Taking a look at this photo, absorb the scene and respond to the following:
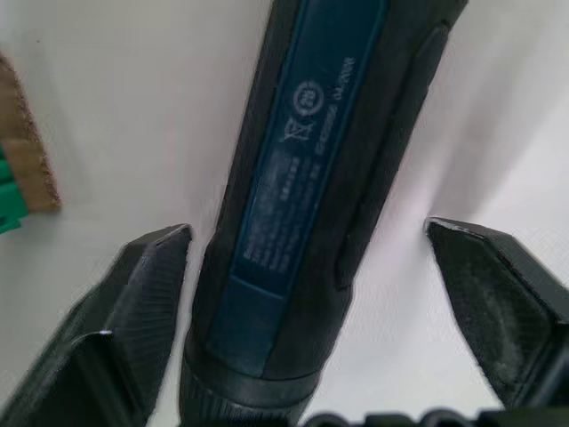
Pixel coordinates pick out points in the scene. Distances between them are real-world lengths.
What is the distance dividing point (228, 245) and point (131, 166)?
4.6 centimetres

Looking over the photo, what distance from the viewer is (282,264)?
7.3cm

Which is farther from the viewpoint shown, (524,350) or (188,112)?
(188,112)

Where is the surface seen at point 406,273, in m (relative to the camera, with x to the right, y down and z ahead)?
(0.036, 0.019, 0.103)

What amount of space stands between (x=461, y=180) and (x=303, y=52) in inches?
2.31

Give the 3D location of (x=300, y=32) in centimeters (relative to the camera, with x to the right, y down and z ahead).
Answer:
(0.3, -3.2, 6.3)

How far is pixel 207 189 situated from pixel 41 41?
5.9 cm

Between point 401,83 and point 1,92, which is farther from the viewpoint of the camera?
point 1,92

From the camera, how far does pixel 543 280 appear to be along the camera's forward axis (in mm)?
64

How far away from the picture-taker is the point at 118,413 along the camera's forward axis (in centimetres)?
6.4

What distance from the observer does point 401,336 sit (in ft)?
0.345

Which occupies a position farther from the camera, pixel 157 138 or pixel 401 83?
pixel 157 138

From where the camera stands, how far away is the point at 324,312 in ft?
0.269

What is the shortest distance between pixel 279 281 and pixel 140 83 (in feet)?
0.211

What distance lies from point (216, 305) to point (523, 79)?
0.091 meters

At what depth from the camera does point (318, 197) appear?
0.071 metres

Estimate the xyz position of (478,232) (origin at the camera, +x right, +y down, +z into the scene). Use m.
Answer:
(0.044, 0.005, 0.078)

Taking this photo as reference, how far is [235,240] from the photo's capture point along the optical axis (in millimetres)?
75

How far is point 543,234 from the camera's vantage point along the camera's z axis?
3.85 inches

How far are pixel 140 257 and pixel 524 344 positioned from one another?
7.8 cm

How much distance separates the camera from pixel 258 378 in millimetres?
81
